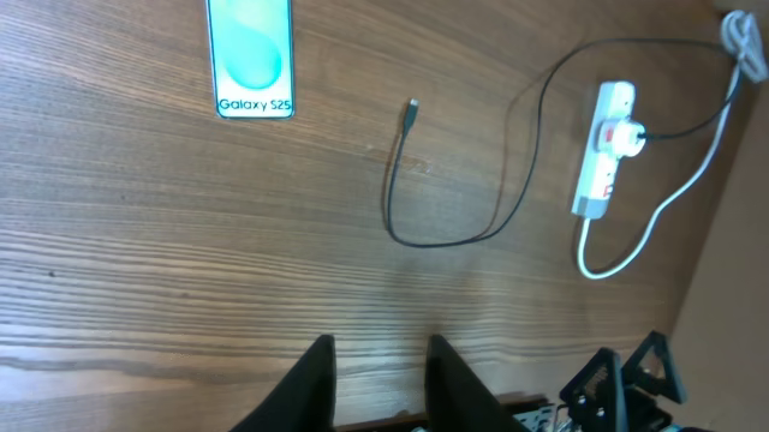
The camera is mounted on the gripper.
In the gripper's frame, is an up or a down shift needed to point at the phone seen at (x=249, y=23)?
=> up
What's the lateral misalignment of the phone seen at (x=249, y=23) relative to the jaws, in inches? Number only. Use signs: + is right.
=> -4.7
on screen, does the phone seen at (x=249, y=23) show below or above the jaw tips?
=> above
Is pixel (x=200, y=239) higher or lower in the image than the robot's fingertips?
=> higher
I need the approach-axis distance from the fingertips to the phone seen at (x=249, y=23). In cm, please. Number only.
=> 31.1
